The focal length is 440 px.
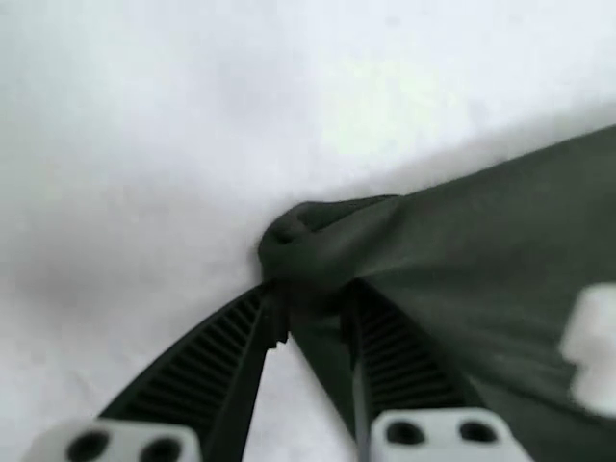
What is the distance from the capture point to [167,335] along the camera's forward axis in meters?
0.140
